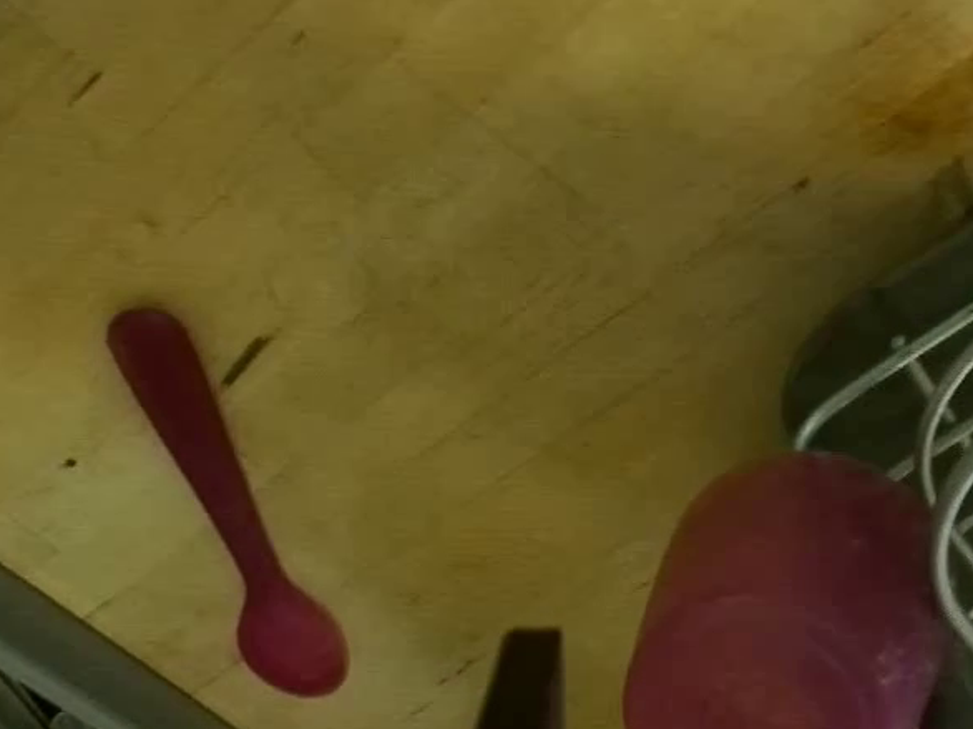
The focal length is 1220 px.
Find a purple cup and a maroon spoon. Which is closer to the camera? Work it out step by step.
Purple cup: pixel (789, 633), depth ~ 24.3 cm
Maroon spoon: pixel (294, 653), depth ~ 41.9 cm
Depths: 24.3 < 41.9
Closer to the camera: purple cup
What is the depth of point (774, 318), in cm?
35.8
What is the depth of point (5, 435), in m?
0.358
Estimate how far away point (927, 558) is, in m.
0.284
